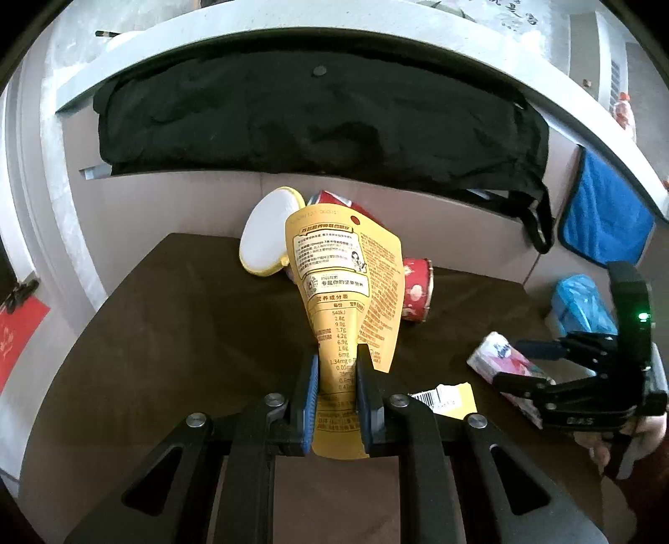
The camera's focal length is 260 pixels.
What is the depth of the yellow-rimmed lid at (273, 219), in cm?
28.8
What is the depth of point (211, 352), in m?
0.20
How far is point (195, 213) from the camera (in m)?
0.34
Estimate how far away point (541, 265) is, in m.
0.33
